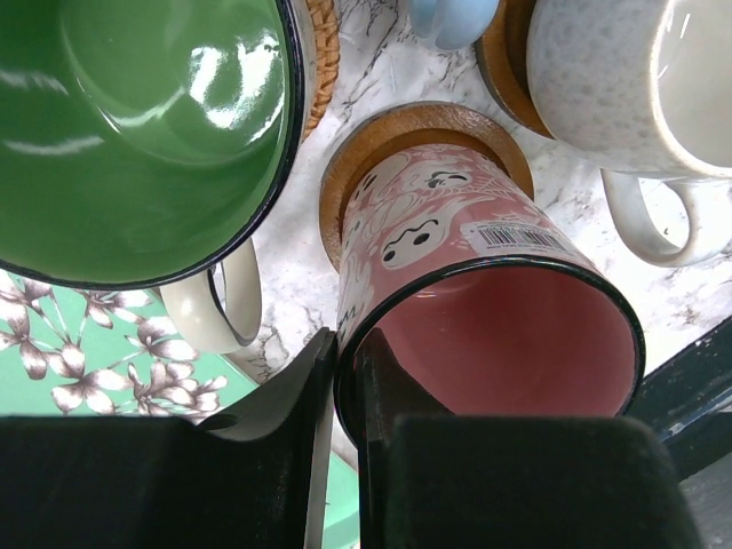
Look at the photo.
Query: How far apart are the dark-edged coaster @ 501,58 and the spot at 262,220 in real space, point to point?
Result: The distance is about 144 millimetres.
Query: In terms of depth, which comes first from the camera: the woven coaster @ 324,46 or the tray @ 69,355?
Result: It's the woven coaster.
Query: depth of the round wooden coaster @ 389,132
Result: The camera is 203 millimetres from the round wooden coaster @ 389,132.
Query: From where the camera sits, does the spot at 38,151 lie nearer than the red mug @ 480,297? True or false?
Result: True.
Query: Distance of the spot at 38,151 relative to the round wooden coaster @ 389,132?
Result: approx 133 millimetres
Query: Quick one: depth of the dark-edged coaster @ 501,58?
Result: Maybe 193 millimetres.
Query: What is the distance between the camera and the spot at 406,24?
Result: 193 millimetres or so.
